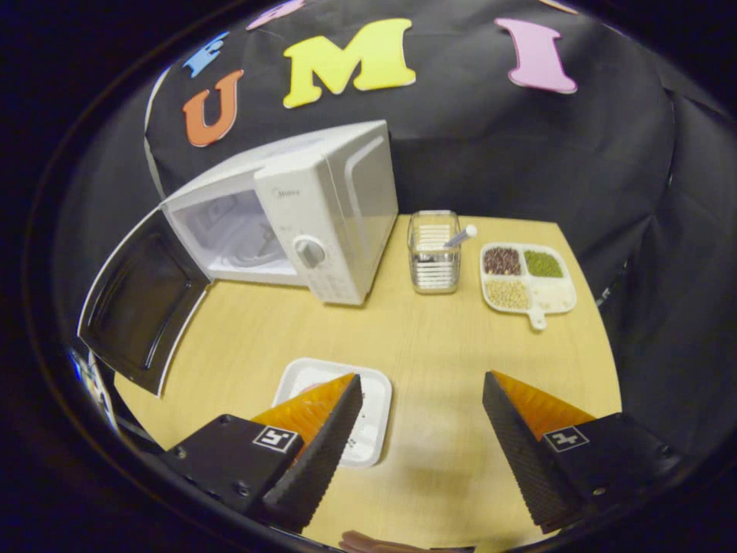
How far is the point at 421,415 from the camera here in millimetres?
237

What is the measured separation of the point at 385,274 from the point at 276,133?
20.22 inches

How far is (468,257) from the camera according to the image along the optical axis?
16.41 inches

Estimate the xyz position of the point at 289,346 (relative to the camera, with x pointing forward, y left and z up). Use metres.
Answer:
(0.356, 0.127, -0.121)

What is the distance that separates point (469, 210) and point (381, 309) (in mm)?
399

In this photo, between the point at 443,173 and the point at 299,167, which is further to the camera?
the point at 443,173

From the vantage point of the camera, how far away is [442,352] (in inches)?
11.63

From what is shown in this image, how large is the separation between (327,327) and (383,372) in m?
0.12

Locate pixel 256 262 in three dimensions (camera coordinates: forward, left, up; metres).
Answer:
(0.472, 0.235, 0.033)

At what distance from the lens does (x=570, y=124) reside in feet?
1.00

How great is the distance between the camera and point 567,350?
0.24 m

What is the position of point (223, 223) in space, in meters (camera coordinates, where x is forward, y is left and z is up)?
(0.516, 0.362, 0.146)

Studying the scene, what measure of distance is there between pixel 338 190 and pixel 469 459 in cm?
37.3

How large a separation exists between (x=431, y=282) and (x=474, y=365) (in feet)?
0.50

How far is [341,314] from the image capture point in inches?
15.08

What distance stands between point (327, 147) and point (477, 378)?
35.9 centimetres

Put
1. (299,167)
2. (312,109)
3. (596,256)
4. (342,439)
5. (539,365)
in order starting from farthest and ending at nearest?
(596,256), (312,109), (539,365), (299,167), (342,439)

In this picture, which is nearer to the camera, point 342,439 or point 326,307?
point 342,439

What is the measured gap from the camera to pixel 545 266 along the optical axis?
13.42 inches

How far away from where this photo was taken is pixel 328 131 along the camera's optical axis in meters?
0.37

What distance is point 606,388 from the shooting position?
6.84 inches

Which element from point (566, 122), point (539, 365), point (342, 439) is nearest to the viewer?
point (342, 439)

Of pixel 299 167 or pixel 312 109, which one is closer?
pixel 299 167
